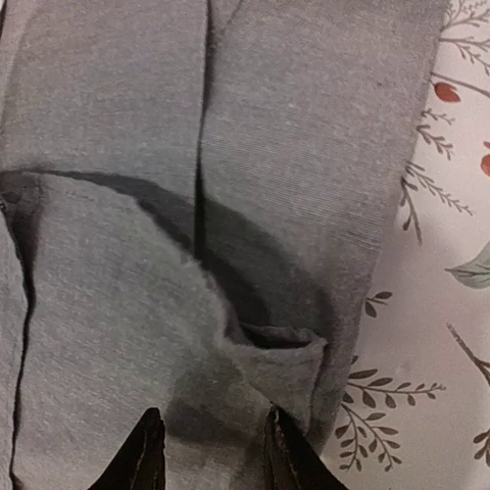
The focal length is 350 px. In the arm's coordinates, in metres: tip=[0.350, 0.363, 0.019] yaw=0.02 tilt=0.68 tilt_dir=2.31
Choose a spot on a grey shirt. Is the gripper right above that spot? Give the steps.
Grey shirt: at (116, 256)
Spot straight below the gripper: (218, 417)
Error right in the image: about -0.037 m
Error up in the image: about 0.050 m
Image right, in the arm's axes = (cos(yaw), sin(yaw)) = (cos(0.02), sin(0.02)) = (1.000, 0.020)
Image up, in the arm's axes = (-sin(yaw), cos(yaw)) = (-0.020, 1.000)
Move = error right * image right + error up * image up = -0.037 * (1.000, 0.020) + 0.050 * (-0.020, 1.000) = (-0.038, 0.049) m
New position = tip + move = (0.350, 0.363) + (-0.038, 0.049) = (0.312, 0.412) m
Distance to move = sqrt((-0.038)^2 + 0.049^2) = 0.062 m
Lined up (within 0.02 m)? 0.062 >= 0.02, so no
